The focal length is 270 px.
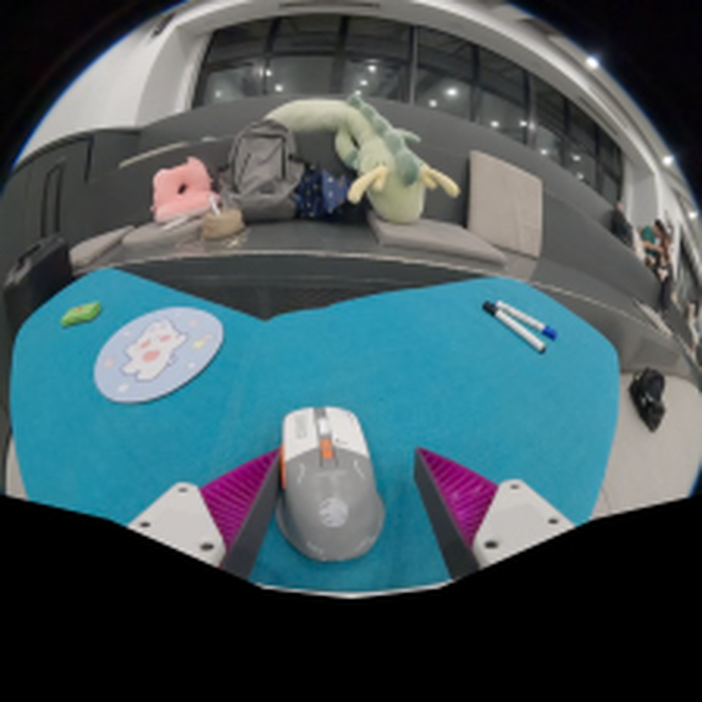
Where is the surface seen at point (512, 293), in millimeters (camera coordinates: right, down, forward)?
(397, -141, 584)

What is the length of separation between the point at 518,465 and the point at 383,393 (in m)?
0.16

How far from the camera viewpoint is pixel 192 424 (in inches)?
8.42

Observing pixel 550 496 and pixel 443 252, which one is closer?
pixel 550 496

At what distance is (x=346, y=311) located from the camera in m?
0.41

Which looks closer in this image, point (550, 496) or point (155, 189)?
point (550, 496)

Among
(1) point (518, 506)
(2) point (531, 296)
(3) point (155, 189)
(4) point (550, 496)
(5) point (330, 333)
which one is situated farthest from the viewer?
(3) point (155, 189)

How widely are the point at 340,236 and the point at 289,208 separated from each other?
0.925 ft

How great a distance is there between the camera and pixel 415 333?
373mm

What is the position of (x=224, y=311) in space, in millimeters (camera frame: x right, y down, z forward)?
(-193, -58, 384)

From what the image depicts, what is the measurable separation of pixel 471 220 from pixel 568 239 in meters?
0.80

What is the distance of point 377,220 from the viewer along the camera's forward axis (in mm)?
891

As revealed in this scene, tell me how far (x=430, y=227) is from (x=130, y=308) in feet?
3.30

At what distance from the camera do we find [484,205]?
40.32 inches

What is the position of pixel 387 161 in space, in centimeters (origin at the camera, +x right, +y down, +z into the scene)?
(11.7, -61.7, 73.7)

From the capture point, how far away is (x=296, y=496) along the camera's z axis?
0.415 ft

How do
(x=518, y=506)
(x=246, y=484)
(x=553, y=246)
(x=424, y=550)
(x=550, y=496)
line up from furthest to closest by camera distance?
(x=553, y=246) > (x=550, y=496) > (x=424, y=550) > (x=246, y=484) > (x=518, y=506)

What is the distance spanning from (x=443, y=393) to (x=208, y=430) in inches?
9.31

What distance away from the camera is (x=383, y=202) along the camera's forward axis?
83.4 cm

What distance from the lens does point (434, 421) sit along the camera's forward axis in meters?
0.25

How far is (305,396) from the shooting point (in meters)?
0.26

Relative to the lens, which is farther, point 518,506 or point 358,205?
point 358,205

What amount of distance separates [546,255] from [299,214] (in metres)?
1.36
